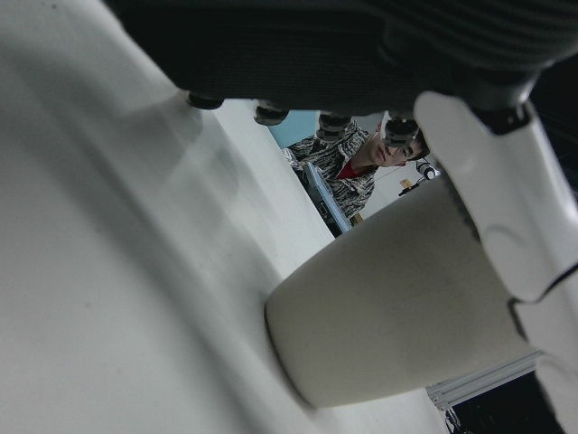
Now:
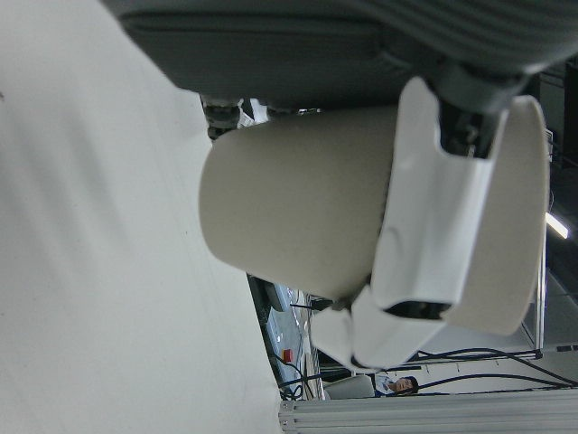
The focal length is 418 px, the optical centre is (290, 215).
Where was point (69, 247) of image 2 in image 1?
hidden
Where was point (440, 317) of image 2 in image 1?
on the gripper
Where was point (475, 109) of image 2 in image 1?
on the gripper
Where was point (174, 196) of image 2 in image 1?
hidden
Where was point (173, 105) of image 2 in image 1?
[294, 185]
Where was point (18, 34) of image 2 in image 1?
[273, 213]
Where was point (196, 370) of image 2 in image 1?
[409, 398]
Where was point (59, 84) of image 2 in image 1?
[292, 233]
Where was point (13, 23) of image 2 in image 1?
[268, 206]
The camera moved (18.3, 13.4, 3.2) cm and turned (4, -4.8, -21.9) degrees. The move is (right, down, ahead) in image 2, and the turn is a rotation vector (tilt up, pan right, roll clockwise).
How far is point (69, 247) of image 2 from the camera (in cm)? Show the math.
Same point in image 1: hidden, so can't triangulate
Depth by eye ≈ 28.6 cm
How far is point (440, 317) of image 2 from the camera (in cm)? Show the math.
Same point in image 1: it moves with the camera, so can't triangulate
Depth by eye ≈ 8.8 cm
